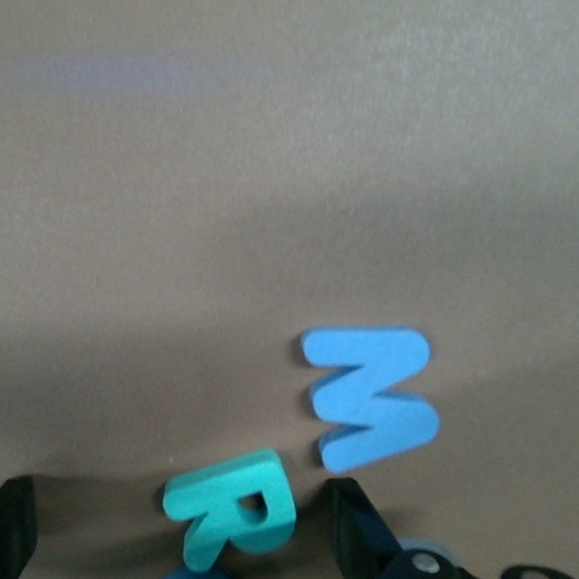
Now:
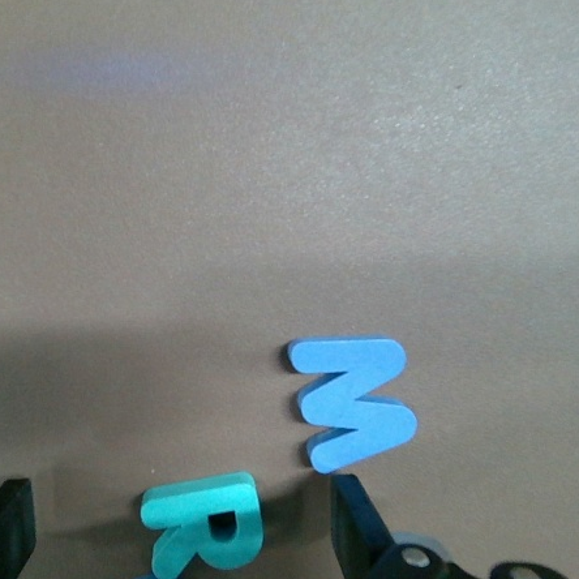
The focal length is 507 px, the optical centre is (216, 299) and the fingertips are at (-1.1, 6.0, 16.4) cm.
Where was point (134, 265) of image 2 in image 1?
[141, 259]
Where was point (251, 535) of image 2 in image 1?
[282, 514]
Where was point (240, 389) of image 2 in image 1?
[250, 381]
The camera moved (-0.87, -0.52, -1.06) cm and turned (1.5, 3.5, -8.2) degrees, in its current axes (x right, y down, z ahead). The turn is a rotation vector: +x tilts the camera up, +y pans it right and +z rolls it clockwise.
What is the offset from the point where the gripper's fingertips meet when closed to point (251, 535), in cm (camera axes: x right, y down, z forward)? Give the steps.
In image 1: (282, 514)
Lens distortion: small
Without the rotation = (282, 514) rotated by (-1.5, -3.5, 8.2) degrees = (219, 534)
Disparity in x = 219 − 251 = -32 px
Pixels from centre = 219 − 216 = 3 px
Depth = (focal length × move right − pixels from centre × move ahead) / disparity = (507 × (-0.87) − 3 × (-1.06)) / (-32) = (-441.09 − (-3.18)) / (-32) = -437.91 / (-32) = 13.7 cm
Right of the camera = (x − centre x) × depth / focal length = (251 − 216) × 13.7 / 507 = 0.9 cm
Down from the camera = (y − centre y) × depth / focal length = (535 − 299) × 13.7 / 507 = 6.4 cm
From the fingertips = (right, down, depth) − fingertips = (0.9, 6.4, 13.7) − (-1.1, 6.0, 16.4) = (2.0, 0.4, -2.7) cm
Between the fingers? maybe
